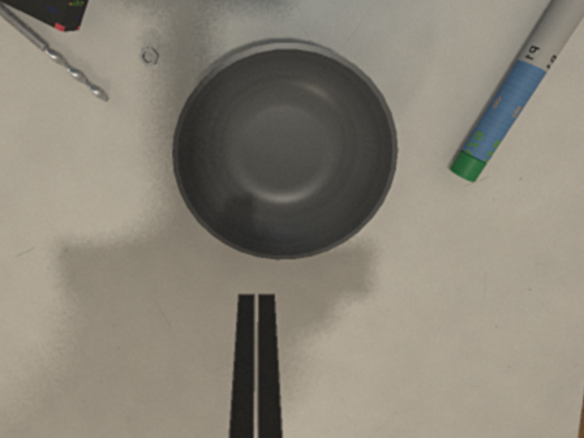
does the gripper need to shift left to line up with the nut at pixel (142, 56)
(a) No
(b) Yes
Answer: b
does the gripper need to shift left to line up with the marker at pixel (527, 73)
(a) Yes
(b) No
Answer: b
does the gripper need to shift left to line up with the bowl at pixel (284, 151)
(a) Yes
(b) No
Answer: b
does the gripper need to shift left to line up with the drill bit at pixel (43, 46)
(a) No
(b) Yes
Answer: b
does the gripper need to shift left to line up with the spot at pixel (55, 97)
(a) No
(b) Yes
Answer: b
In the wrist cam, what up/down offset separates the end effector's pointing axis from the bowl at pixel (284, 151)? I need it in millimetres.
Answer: 16 mm up
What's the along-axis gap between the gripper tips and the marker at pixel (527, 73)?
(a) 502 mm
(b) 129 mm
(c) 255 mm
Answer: b
